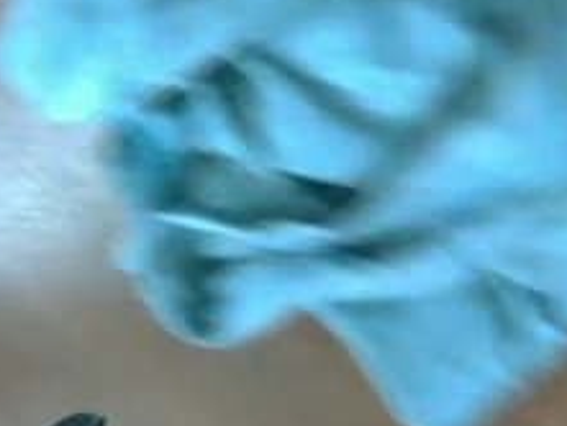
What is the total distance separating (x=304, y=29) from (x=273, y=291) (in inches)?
3.07

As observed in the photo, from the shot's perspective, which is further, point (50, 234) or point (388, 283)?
point (50, 234)

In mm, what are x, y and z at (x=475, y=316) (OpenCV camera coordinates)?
(54, 29, 228)

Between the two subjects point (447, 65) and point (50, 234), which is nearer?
point (447, 65)

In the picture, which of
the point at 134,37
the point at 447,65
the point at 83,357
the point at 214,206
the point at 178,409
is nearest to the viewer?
the point at 447,65

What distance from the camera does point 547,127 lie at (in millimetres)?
199

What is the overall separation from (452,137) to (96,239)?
15.9 cm

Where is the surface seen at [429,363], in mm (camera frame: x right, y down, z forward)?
(42, 43, 237)

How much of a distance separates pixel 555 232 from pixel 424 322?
0.157 ft

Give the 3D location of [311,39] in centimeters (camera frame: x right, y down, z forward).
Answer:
(0.8, -4.4, 21.1)

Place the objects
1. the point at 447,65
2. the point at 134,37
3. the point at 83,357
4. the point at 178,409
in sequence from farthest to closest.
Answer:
1. the point at 83,357
2. the point at 178,409
3. the point at 134,37
4. the point at 447,65

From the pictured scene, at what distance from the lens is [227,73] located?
0.230m

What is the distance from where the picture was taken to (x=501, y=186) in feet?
0.690

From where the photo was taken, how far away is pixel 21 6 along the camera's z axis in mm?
250

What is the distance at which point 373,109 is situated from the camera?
217mm

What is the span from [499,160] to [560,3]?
0.042 m

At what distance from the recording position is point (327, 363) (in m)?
0.271

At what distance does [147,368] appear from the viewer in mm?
309

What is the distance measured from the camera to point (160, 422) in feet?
1.010

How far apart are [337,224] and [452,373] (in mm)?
53

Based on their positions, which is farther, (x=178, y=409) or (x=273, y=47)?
(x=178, y=409)

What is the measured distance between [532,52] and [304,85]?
2.37 inches

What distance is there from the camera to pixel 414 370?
0.785ft
